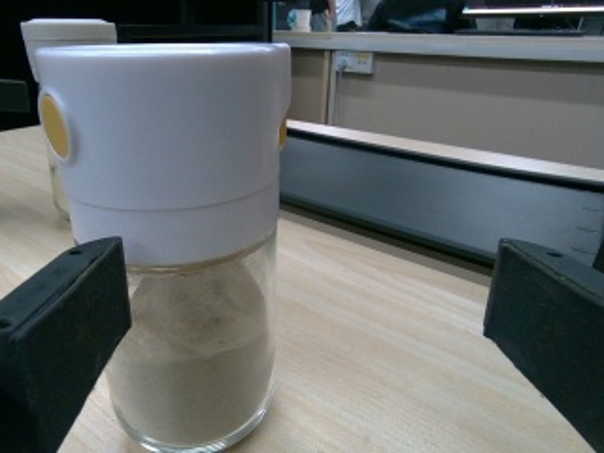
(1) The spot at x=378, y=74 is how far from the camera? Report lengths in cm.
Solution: about 169 centimeters
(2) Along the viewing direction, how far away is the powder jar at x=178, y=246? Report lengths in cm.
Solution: about 10 centimeters
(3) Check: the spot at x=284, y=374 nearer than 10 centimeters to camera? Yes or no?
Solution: no
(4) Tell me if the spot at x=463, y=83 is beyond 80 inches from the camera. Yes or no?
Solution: no
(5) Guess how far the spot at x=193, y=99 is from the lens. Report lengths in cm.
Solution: about 8 centimeters
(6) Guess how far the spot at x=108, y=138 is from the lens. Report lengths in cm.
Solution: about 8 centimeters
